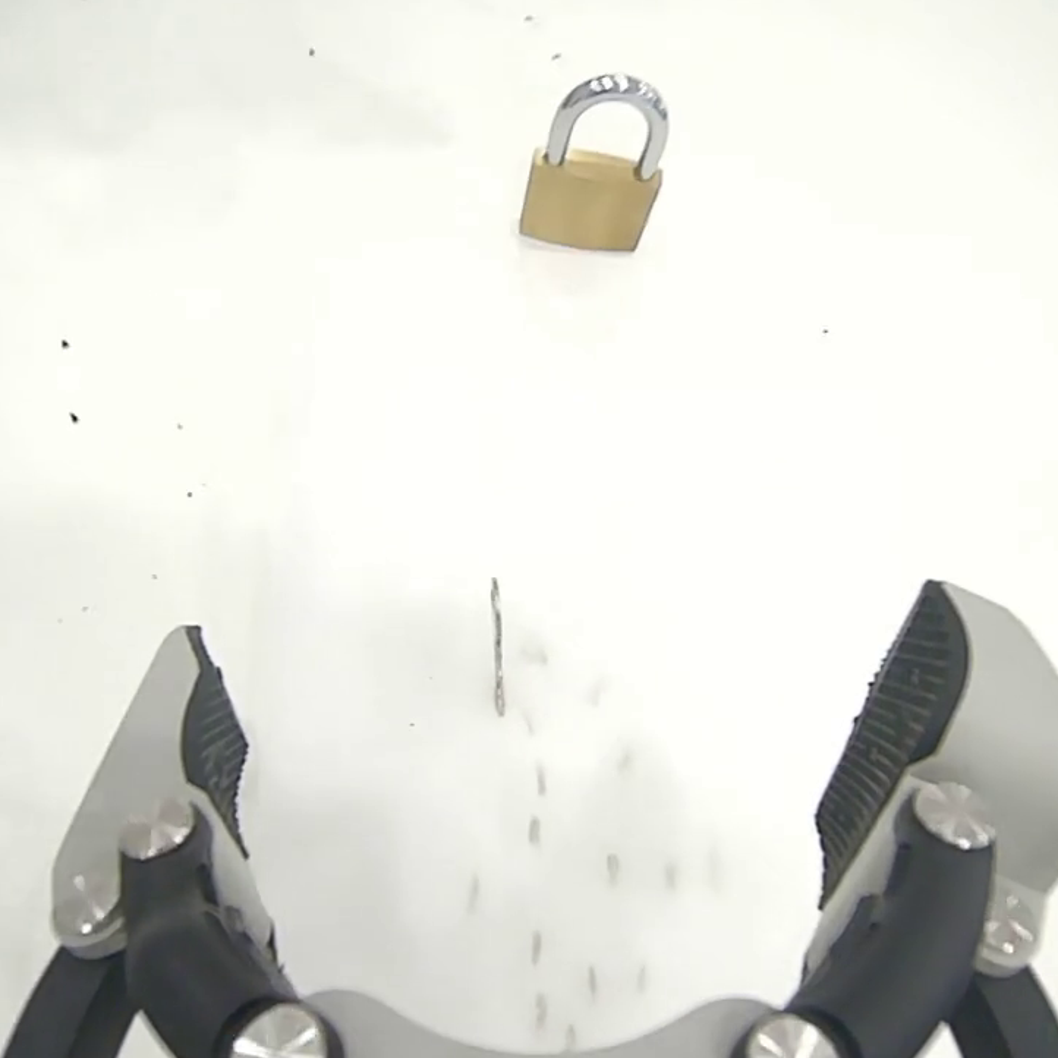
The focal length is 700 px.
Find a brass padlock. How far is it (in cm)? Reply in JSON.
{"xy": [583, 197], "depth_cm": 24.3}
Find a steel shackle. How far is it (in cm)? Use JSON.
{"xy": [610, 90], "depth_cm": 21.2}
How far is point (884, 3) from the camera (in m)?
0.329
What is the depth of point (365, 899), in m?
0.191
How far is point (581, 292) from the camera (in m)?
0.257
